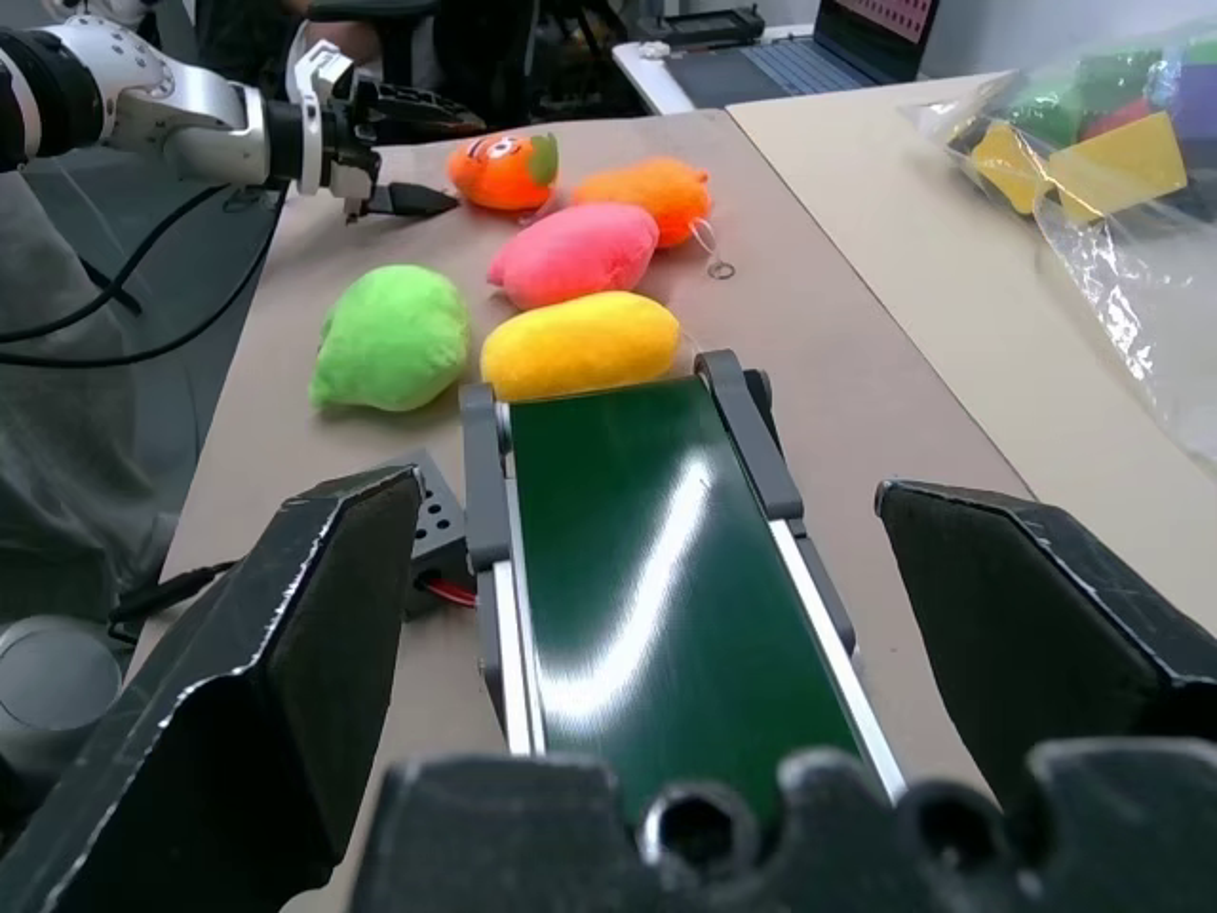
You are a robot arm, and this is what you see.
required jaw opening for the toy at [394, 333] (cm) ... 7.9
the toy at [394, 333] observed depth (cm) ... 37.3
